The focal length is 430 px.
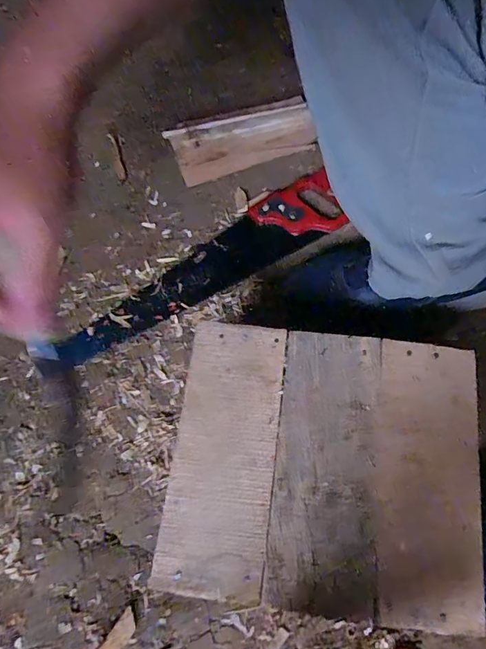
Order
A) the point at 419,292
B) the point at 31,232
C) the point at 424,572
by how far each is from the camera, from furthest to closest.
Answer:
the point at 419,292 > the point at 424,572 > the point at 31,232

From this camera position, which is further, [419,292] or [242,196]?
[242,196]

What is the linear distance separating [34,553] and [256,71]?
683 mm

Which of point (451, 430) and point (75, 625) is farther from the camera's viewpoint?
point (75, 625)

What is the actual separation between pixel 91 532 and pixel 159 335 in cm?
22.5

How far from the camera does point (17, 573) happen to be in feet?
1.542

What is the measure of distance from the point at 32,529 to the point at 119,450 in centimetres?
11.2

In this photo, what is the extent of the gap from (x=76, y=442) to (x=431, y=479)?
14.99 inches

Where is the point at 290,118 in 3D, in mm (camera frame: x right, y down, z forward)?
(66, -282, 573)

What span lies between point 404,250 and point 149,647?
0.455m

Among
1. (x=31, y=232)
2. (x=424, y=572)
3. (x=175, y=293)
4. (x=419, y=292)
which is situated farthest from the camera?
(x=175, y=293)

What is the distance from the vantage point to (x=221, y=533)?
37.1 cm

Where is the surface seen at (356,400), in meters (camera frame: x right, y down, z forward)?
(0.106, 0.070, 0.397)

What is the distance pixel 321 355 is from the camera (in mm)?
410

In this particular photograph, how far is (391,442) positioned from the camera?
0.383 metres

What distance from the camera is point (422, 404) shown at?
390 millimetres

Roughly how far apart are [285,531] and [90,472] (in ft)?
0.804

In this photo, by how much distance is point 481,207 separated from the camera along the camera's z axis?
36.1cm

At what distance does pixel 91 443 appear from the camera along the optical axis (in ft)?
1.679

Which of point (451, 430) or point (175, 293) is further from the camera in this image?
point (175, 293)

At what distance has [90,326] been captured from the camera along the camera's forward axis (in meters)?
0.554

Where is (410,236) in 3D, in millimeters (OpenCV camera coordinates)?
(158, -83, 391)

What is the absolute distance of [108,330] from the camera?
1.816ft
